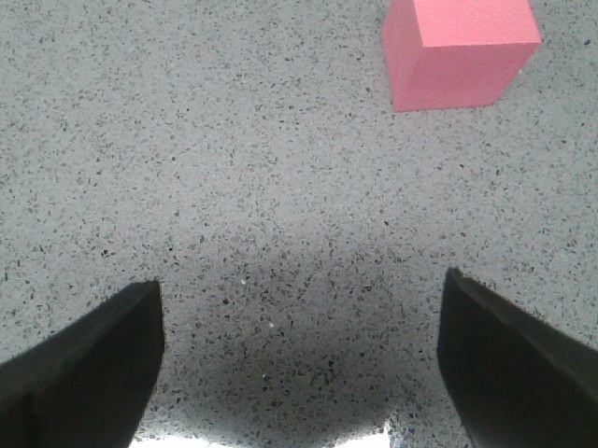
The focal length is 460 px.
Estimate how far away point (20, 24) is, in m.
0.284
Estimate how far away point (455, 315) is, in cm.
10.4
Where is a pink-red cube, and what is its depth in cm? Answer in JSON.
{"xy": [455, 51], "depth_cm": 22.5}
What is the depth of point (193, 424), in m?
0.211
